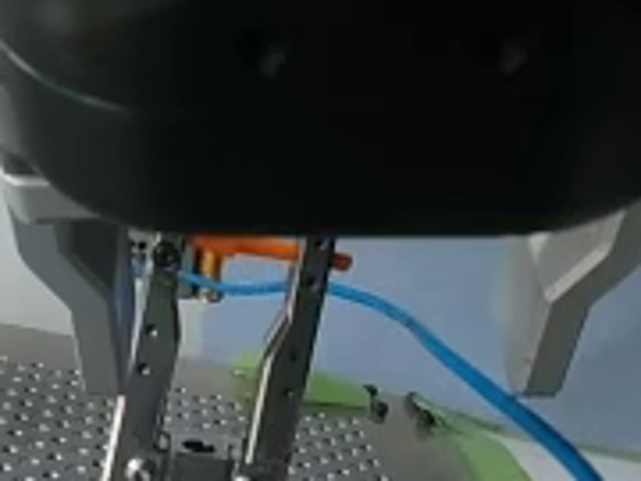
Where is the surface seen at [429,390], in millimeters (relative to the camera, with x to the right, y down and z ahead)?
(74, 102, 738)

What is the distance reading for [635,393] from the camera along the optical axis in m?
0.79

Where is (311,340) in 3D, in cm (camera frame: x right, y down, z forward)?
(-0.2, 1.7, 18.6)

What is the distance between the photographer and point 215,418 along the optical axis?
0.56 metres

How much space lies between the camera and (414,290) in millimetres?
885

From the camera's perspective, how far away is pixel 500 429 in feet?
2.25

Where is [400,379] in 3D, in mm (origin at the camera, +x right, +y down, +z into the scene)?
(55, 95, 743)

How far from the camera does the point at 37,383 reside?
1.815 ft

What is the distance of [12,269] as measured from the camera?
1.08 metres

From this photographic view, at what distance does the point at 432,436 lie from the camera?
0.62 meters

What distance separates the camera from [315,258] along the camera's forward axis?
181 mm

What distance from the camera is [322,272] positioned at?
0.18 meters
